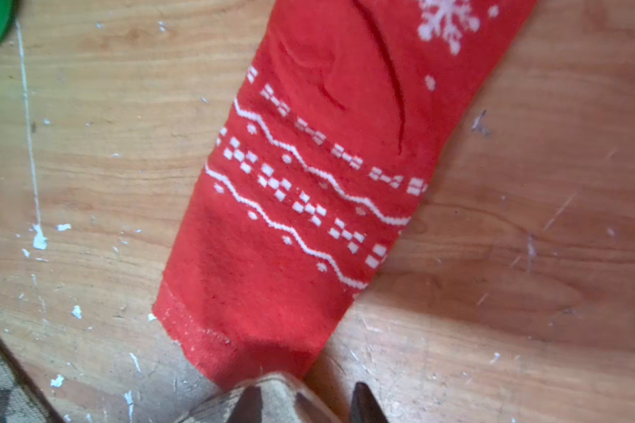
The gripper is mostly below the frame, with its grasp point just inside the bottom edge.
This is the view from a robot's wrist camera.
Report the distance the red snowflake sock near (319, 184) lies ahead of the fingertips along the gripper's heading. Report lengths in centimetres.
5.2 cm
